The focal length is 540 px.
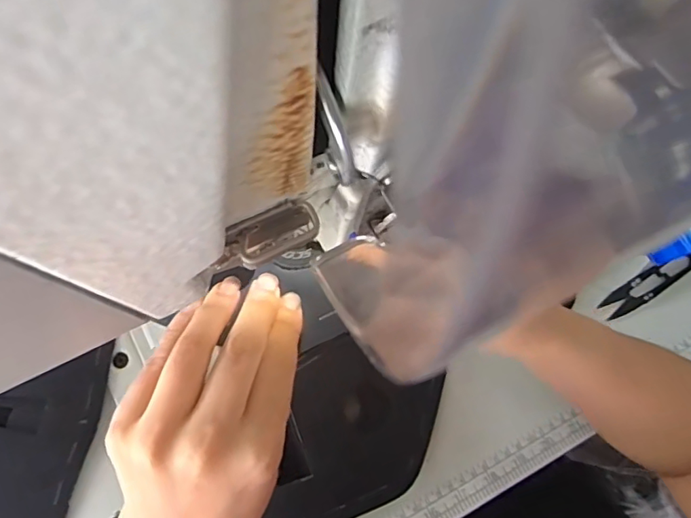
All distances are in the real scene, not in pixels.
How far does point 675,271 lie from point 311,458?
0.334 m

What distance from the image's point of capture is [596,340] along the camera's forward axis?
10.91 inches

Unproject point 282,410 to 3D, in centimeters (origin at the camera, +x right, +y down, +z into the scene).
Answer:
(-2.5, 5.9, 21.3)

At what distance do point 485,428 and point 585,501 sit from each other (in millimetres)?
137

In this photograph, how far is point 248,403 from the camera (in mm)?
205

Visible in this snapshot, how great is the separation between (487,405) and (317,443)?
0.449 feet

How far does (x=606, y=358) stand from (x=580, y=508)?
0.258m

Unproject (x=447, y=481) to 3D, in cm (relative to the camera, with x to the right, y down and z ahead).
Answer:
(7.5, 16.4, 40.3)

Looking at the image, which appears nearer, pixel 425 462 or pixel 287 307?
pixel 287 307

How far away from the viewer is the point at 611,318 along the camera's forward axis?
0.438 metres

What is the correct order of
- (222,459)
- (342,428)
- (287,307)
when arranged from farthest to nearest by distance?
(342,428)
(287,307)
(222,459)

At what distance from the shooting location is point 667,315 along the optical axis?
1.462 feet

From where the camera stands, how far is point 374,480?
14.96 inches

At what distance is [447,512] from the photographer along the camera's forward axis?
0.396 m

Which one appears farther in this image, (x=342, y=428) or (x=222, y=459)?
(x=342, y=428)

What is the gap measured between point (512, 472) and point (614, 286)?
0.174m

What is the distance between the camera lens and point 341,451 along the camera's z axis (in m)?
0.382

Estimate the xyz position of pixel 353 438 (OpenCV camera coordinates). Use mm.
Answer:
(5, 128, 387)

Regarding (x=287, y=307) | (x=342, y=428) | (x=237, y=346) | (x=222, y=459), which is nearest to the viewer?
(x=222, y=459)

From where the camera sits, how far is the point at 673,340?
0.438 metres

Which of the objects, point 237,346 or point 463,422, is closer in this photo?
point 237,346

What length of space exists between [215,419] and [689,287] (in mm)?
423

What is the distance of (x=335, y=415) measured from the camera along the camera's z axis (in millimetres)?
389
